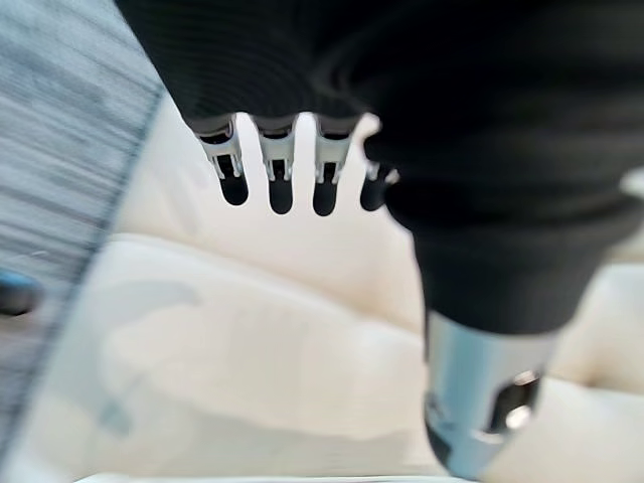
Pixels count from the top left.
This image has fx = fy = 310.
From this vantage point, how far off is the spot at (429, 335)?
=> approximately 0.069m
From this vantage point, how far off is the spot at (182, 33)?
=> approximately 0.060m
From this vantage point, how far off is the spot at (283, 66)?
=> approximately 0.066m
